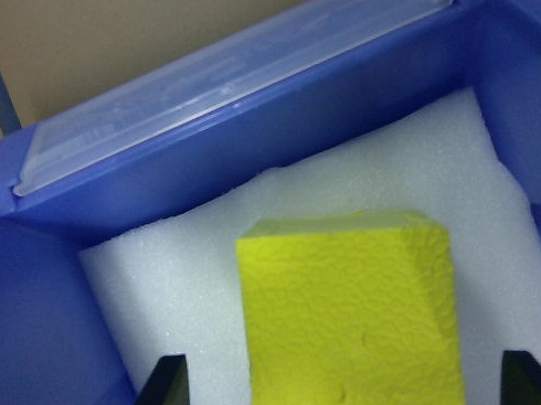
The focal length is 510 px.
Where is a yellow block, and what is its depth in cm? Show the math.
Location: (352, 330)
Edges: (247, 341), (457, 323)
Span in the image = sqrt((457 - 247)^2 + (341 - 323)^2) = 211 px
Real span ≈ 5.8 cm
Depth = focal length * real span / span in the image = 510 * 5.8 / 211 = 14.0 cm
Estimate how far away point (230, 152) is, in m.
0.186
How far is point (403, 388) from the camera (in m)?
0.139
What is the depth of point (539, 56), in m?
0.144
